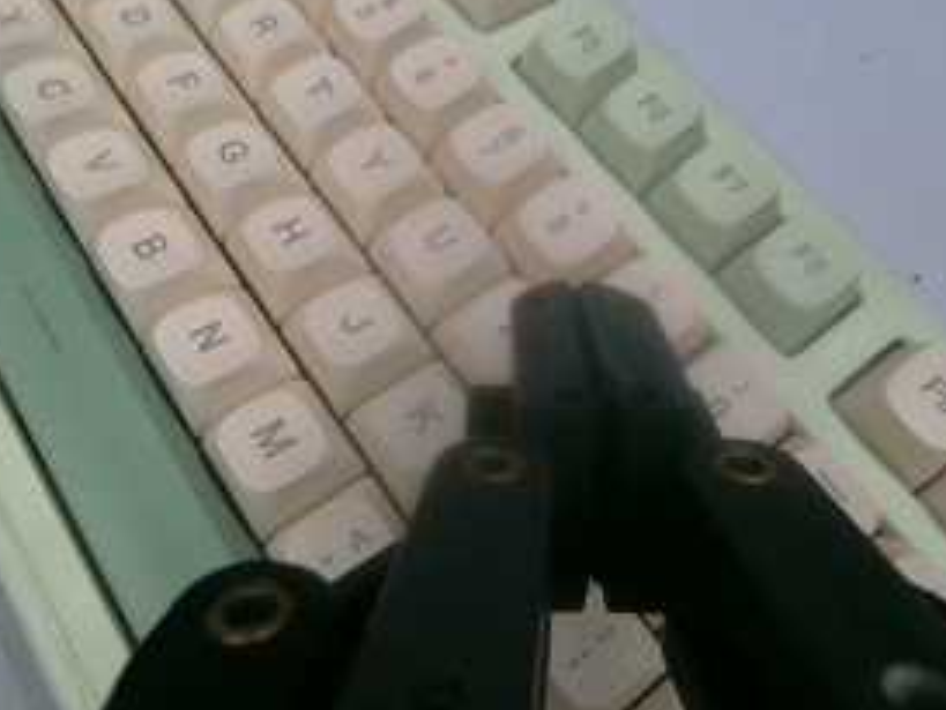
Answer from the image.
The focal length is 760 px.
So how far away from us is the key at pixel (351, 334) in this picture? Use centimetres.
Its depth is about 11.3 centimetres.

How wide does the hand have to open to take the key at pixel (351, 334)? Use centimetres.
It measures about 1.6 centimetres.

